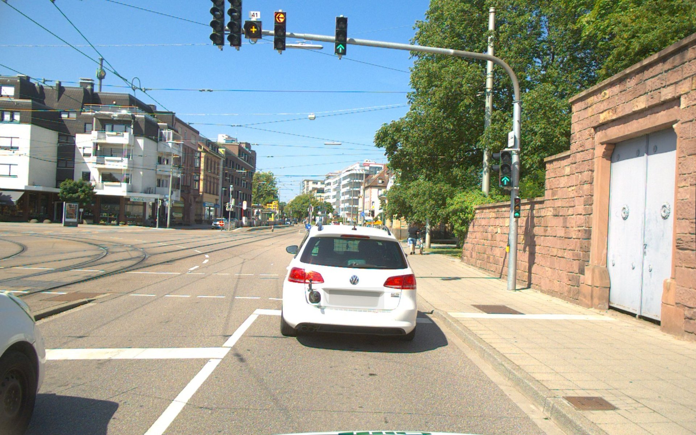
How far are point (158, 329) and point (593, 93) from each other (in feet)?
28.4

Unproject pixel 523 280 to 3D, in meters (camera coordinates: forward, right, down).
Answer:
(14.92, 4.33, 1.60)

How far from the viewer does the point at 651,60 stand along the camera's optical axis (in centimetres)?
894

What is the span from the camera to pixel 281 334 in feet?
26.5

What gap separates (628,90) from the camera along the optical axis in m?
9.74

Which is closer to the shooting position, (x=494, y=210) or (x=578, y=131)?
(x=578, y=131)

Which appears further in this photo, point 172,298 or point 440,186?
point 440,186

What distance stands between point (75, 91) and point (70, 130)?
181 inches

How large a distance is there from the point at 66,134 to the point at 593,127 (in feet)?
229

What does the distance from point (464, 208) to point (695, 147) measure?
13396mm

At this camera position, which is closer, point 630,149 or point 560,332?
point 560,332

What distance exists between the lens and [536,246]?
1412 centimetres

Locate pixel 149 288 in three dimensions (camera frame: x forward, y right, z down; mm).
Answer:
(12355, -4314, 1495)

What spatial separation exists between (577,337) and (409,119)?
18638mm

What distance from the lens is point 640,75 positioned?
9267mm

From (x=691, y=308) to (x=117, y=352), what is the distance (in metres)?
7.23

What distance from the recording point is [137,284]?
43.0 feet

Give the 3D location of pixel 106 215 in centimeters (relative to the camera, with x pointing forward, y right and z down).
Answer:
(6867, -2903, 12)

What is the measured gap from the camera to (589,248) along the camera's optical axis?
36.3 feet

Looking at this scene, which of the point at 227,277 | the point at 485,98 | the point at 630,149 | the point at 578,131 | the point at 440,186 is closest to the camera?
the point at 630,149

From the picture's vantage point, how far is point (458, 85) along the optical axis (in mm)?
23544

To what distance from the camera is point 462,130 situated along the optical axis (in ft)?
82.5

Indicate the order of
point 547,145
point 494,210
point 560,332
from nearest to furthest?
point 560,332 → point 494,210 → point 547,145
